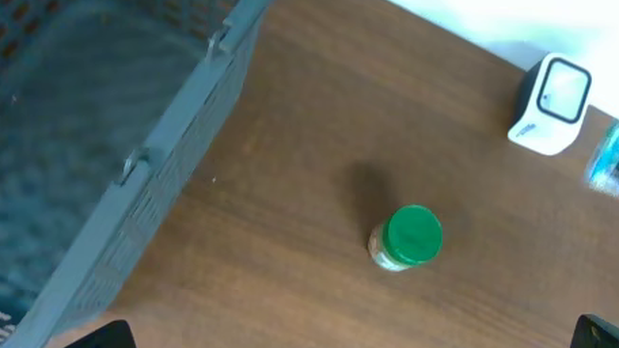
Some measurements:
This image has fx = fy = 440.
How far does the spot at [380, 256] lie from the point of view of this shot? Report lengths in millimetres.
523 millimetres
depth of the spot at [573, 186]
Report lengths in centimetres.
65.3 centimetres
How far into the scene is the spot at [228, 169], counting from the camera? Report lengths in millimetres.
572 millimetres
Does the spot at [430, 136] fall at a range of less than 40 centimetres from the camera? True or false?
false
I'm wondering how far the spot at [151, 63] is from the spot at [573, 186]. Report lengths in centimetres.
63.9 centimetres
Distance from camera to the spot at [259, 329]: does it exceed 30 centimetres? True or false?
true
